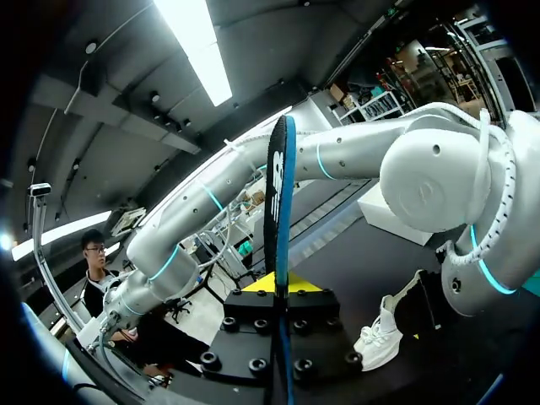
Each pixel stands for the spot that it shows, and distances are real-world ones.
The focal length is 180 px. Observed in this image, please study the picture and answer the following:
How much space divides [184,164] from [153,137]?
89.42 inches

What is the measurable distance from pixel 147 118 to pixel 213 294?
254.1cm

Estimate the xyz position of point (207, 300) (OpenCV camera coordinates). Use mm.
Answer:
(-1624, 1999, 3190)

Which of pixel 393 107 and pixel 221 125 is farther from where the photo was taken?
pixel 221 125

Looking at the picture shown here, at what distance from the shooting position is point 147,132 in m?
1.967

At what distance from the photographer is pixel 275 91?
4331mm

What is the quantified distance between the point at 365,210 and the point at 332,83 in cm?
495.8

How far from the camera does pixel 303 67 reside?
3.743 meters

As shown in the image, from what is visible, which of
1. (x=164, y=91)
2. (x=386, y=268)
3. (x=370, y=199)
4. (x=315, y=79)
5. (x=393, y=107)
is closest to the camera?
(x=386, y=268)

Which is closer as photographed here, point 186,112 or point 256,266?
point 256,266

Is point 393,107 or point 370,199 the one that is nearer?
point 370,199

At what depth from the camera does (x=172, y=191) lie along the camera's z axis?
4421 millimetres

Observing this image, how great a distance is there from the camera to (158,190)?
14.336 feet

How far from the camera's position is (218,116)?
4.113 metres

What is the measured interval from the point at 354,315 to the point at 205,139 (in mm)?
5116

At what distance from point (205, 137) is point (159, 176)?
1842 mm

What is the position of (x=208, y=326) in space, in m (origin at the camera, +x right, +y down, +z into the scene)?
(-1.227, 1.966, 2.281)

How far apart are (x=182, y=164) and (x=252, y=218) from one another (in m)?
2.623

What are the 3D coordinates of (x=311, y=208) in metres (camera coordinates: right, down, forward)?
(0.263, 0.009, 1.596)

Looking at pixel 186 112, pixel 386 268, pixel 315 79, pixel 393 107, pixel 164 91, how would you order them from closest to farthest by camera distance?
1. pixel 386 268
2. pixel 164 91
3. pixel 393 107
4. pixel 186 112
5. pixel 315 79

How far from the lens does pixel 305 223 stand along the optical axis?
1.405m

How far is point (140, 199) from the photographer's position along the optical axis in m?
4.302

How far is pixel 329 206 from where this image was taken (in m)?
1.400
